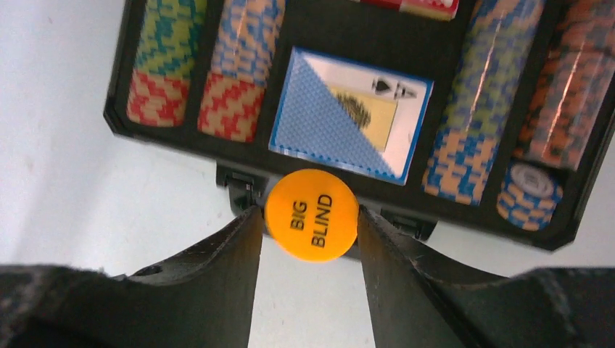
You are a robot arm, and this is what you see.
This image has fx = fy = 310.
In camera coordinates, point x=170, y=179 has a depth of 272mm.
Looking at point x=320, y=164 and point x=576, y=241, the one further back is point x=576, y=241.
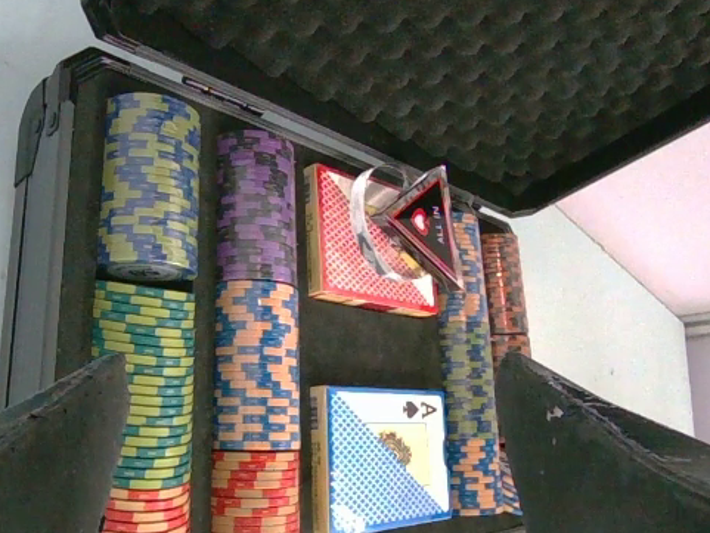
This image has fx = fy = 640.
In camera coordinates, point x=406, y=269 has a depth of 336mm.
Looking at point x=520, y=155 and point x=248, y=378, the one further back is point x=520, y=155.
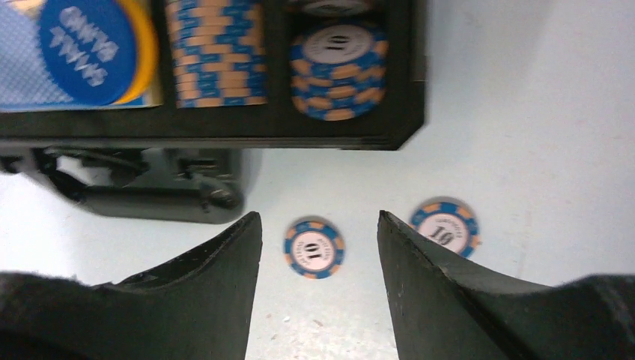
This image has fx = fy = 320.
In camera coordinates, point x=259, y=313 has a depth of 232mm.
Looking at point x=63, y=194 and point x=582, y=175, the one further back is point x=63, y=194.
